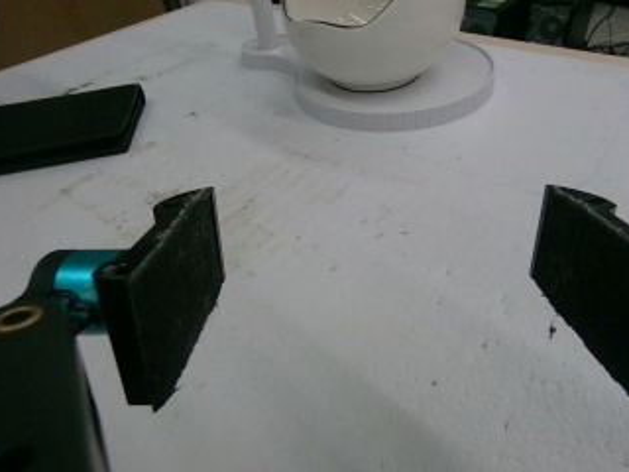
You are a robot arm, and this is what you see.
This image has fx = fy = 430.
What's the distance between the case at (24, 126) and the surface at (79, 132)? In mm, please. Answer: 56 mm.
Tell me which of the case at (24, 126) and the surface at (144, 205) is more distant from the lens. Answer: The case at (24, 126).
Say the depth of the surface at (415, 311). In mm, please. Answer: 187 mm.
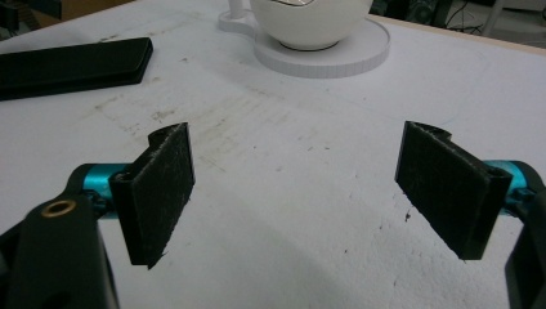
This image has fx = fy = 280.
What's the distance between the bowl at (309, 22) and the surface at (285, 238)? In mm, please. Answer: 210 mm.
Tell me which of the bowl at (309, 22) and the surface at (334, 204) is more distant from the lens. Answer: The bowl at (309, 22).
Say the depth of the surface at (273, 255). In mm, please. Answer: 160 mm.
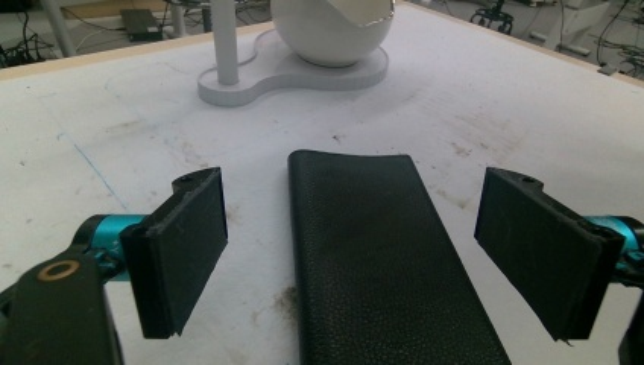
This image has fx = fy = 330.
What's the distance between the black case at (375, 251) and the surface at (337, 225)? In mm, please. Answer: 27 mm.
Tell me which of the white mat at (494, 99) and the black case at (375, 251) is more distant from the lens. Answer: The white mat.
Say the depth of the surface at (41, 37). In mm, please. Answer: 1767 mm.
